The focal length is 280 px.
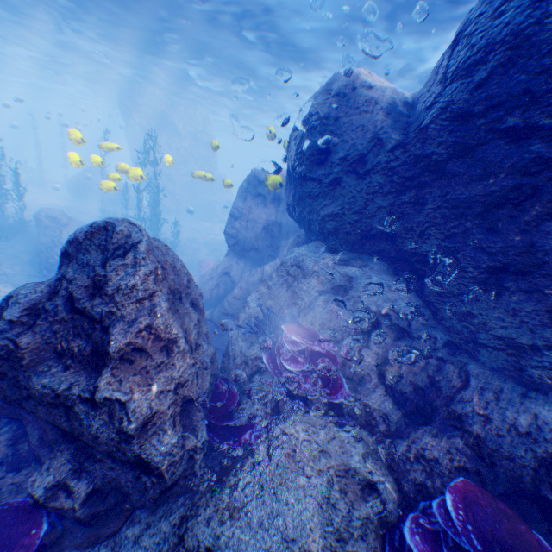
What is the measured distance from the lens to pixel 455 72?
394 cm

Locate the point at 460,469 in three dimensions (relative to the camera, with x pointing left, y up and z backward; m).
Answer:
(-2.18, -2.29, -3.27)

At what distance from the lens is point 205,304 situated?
34.9ft

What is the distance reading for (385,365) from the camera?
14.5 ft

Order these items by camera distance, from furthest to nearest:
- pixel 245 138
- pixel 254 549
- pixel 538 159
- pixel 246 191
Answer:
pixel 245 138 > pixel 246 191 > pixel 538 159 > pixel 254 549

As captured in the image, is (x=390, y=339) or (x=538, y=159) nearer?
(x=538, y=159)

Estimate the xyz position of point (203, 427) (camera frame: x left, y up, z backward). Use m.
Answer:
(1.02, -2.12, -3.87)

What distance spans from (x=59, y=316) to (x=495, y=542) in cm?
471

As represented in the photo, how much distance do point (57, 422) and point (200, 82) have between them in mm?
27697

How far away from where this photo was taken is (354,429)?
346 cm

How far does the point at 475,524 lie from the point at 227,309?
6.97 meters

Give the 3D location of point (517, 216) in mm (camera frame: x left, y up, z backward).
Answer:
(-3221, 801, -3688)

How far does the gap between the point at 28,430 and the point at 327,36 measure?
17213 mm

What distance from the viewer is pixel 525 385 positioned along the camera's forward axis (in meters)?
3.52

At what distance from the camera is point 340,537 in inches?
96.1

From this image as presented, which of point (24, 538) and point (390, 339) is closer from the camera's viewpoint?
point (24, 538)

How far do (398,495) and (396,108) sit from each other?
6111 mm

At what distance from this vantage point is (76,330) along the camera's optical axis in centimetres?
309

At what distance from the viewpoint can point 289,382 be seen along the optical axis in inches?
158

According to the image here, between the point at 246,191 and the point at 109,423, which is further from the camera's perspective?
the point at 246,191

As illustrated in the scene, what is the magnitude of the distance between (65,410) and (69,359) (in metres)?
0.54

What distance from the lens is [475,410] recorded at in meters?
3.55

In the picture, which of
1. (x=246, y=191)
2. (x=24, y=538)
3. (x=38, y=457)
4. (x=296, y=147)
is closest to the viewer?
(x=24, y=538)
